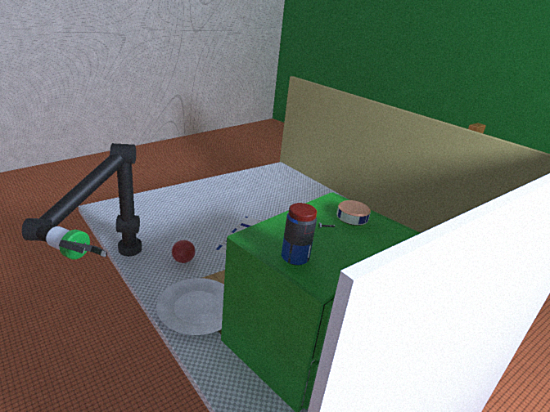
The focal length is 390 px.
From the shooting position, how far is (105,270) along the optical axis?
7.580ft

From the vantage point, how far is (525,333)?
1475 millimetres

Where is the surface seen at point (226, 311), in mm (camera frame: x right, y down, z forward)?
(-129, 281, 1036)

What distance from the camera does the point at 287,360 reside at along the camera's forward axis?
90.3 centimetres

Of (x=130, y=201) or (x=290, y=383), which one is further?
(x=130, y=201)

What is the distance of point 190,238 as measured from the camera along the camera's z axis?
1.527 meters

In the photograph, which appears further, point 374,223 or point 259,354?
point 374,223

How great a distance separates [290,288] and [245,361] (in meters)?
0.344

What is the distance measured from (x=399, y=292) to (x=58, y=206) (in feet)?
3.220

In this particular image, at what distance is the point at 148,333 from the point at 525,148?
69.72 inches

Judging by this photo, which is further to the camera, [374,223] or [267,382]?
[374,223]

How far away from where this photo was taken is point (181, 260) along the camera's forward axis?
135.0 centimetres

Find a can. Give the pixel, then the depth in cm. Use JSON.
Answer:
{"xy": [353, 212], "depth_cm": 104.0}

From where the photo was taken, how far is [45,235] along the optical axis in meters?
1.043

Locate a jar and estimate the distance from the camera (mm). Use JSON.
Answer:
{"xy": [299, 233], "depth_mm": 825}

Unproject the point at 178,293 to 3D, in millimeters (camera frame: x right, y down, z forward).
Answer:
(-308, 280, 1232)

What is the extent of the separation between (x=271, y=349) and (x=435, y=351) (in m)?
0.358

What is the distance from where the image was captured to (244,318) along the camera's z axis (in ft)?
3.225

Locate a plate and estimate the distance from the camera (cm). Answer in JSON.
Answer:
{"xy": [192, 306], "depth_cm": 119.5}

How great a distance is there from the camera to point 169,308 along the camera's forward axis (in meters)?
1.172
